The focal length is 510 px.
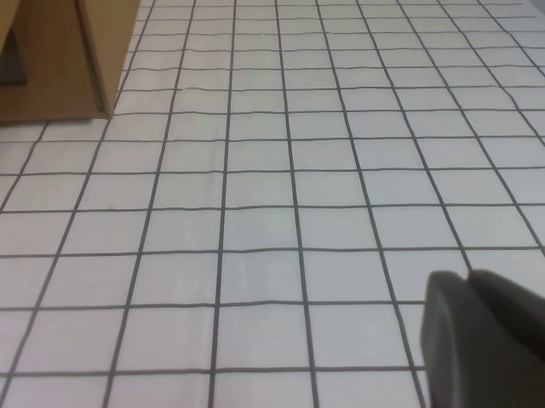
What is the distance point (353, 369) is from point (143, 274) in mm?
133

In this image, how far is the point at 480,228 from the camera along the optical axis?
1.091 feet

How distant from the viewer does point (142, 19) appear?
1.934 feet

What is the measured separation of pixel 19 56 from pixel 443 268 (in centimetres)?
33.8

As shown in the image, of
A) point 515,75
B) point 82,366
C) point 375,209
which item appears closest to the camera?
point 82,366

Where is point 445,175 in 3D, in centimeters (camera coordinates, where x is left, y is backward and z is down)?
(-13.0, -37.3, -2.5)

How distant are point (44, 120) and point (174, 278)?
21.4 centimetres

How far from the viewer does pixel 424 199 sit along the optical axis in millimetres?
354

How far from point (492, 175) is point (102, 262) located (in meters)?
0.27

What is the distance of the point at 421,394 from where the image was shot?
250 millimetres

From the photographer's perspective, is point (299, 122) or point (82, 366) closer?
point (82, 366)

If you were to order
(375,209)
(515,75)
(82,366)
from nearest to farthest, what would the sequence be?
(82,366)
(375,209)
(515,75)

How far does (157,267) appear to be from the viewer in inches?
12.24

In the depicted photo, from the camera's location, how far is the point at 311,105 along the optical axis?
44.7 centimetres

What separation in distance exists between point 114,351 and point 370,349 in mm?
133

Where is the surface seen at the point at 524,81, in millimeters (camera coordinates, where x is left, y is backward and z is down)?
(-236, -472, -117)

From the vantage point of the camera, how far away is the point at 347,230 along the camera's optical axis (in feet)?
1.09

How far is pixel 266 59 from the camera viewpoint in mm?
512

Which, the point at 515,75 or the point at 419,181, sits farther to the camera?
the point at 515,75

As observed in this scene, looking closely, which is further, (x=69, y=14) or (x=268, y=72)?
(x=268, y=72)

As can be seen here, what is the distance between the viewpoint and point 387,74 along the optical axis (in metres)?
0.48

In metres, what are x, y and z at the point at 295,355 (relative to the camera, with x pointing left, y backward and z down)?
(-0.015, -0.265, 0.075)

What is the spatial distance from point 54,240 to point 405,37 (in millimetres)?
406
